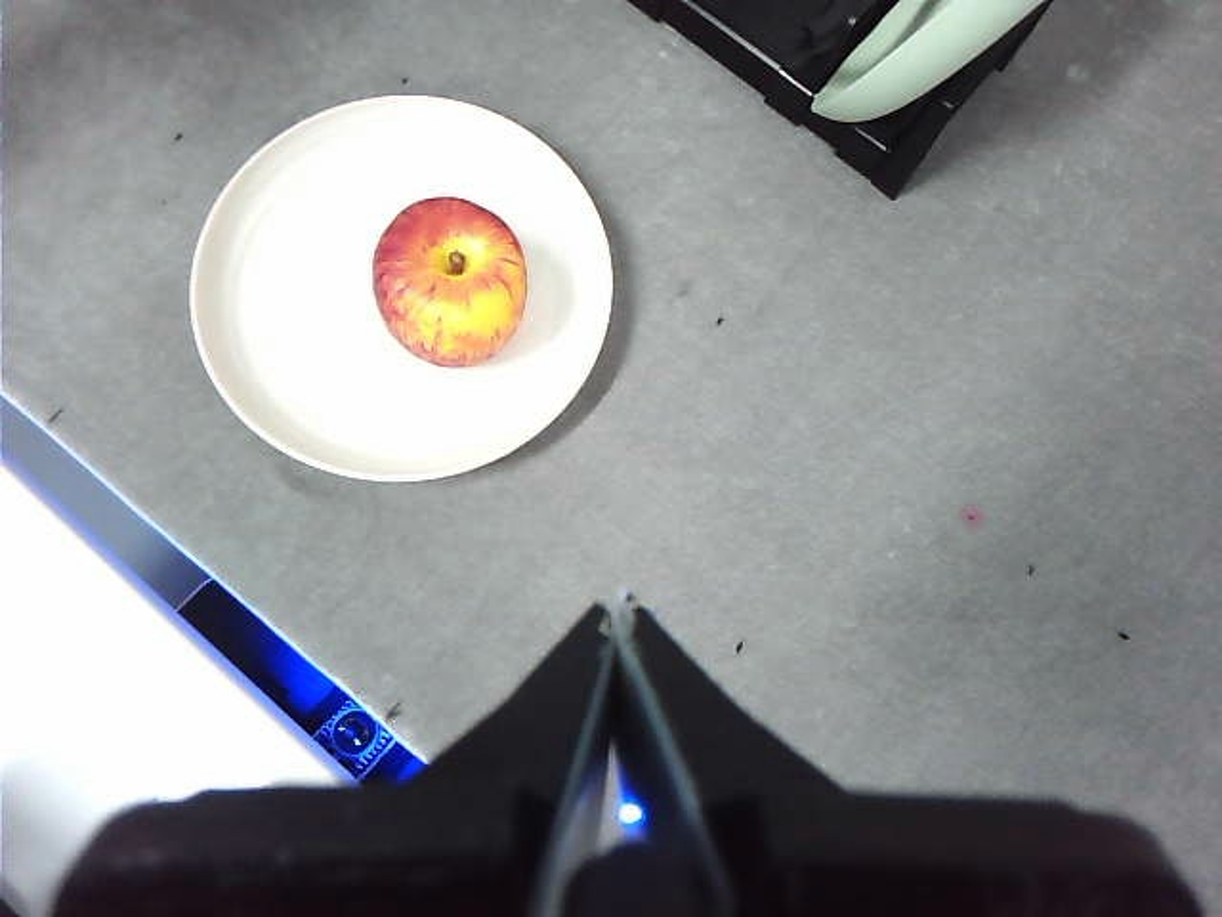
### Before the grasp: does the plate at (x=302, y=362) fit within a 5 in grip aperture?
no

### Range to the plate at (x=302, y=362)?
427 mm

